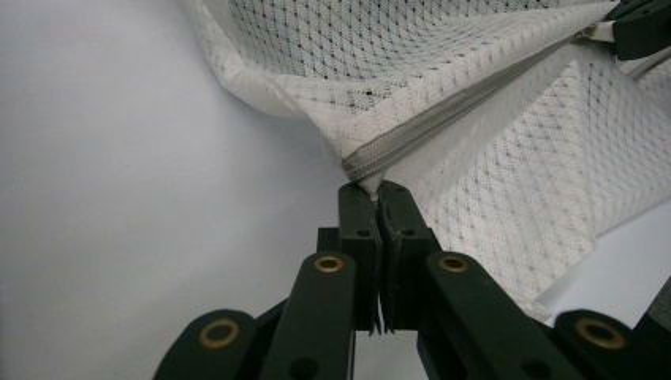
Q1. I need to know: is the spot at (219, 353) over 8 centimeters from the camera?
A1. No

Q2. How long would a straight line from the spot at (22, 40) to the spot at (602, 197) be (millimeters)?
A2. 332

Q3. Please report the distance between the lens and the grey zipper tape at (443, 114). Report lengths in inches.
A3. 5.1

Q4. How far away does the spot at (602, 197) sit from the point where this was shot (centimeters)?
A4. 17.1

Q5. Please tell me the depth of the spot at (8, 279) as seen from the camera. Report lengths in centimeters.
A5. 11.9

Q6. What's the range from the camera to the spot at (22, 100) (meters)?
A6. 0.172

